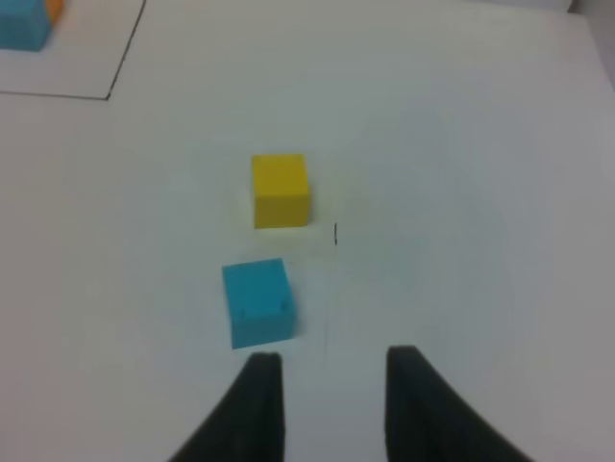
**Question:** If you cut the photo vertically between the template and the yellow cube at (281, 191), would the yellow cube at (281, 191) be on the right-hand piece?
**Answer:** yes

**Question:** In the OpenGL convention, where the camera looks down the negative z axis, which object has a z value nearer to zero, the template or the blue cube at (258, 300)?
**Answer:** the blue cube

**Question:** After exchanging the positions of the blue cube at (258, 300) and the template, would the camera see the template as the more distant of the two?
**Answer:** no

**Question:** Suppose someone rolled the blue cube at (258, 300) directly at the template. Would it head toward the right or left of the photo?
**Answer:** left

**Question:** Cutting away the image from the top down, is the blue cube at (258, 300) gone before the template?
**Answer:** no

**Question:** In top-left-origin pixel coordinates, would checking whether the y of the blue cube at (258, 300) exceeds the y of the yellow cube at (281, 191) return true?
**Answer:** yes

